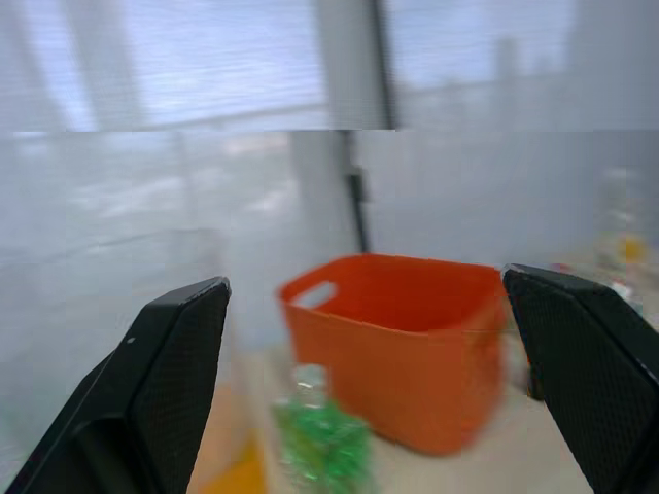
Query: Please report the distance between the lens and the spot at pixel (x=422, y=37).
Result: 81.4 centimetres
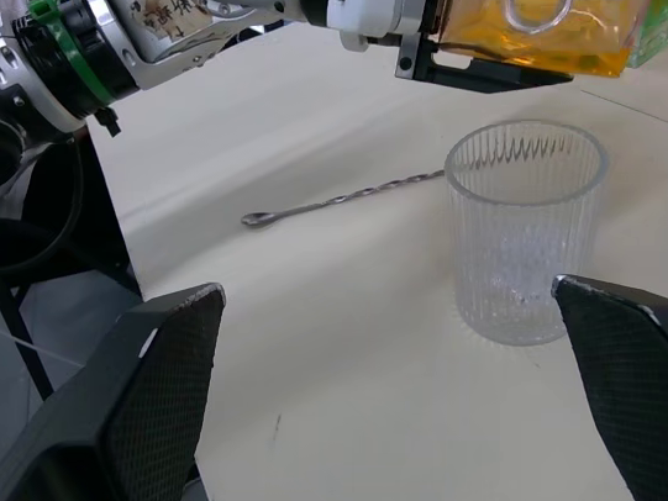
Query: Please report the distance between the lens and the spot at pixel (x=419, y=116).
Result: 43.4 centimetres
